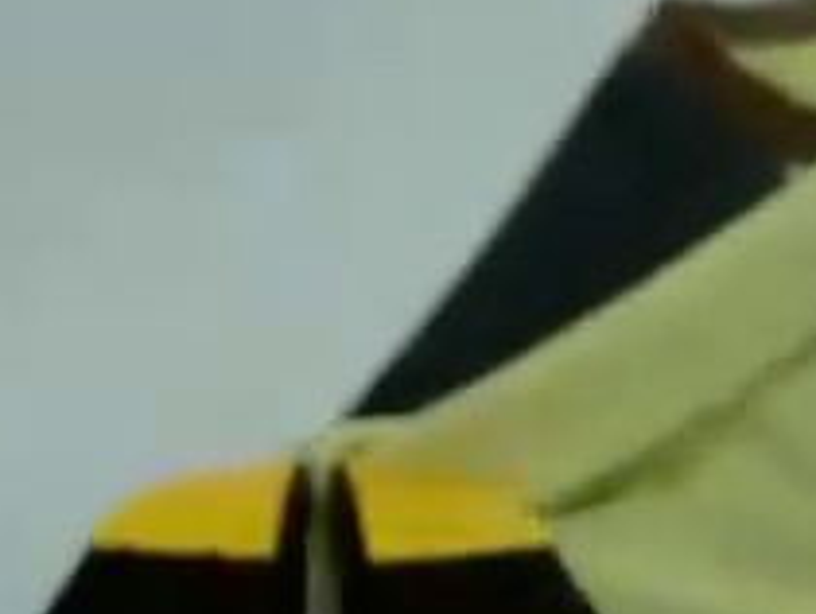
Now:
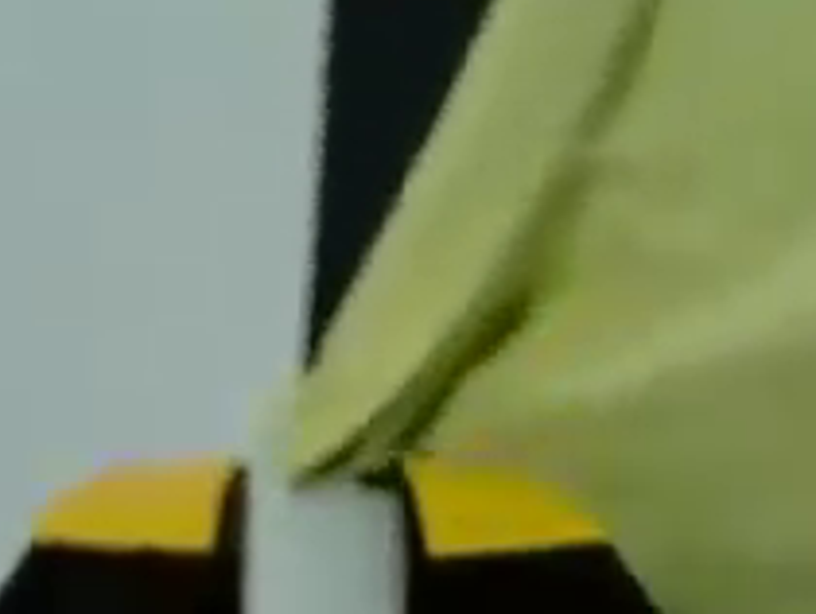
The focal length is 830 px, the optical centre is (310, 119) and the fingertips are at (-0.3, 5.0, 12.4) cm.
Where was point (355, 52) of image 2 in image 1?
[585, 153]
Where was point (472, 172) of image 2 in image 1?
[648, 351]
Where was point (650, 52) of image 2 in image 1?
out of view
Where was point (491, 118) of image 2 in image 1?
[690, 317]
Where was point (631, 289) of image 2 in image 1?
[722, 530]
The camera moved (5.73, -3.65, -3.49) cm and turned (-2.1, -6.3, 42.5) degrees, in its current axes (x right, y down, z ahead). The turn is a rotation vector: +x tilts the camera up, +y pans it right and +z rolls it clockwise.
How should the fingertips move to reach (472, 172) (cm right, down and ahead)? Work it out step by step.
In image 1: (648, 351)
Lens distortion: too large to triangulate
Estimated depth ≈ 16.7 cm
Right of the camera = (x − centre x) × depth ÷ focal length = (472 − 310) × 16.7 ÷ 830 = 3.3 cm
Down from the camera = (y − centre y) × depth ÷ focal length = (172 − 119) × 16.7 ÷ 830 = 1.1 cm
From the fingertips = (right, down, depth) − fingertips = (3.3, 1.1, 16.7) − (-0.3, 5.0, 12.4) = (3.6, -3.9, 4.3) cm
Between the fingers? no
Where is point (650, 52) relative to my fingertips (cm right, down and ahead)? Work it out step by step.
In image 1: out of view, so can't triangulate
Estimated depth ≈ 17.2 cm
Right of the camera ≈ 7.5 cm
Down from the camera ≈ -1.5 cm
From the fingertips = (right, down, depth) − fingertips = (7.5, -1.5, 17.2) − (-0.3, 5.0, 12.4) = (7.8, -6.5, 4.8) cm
Between the fingers? no
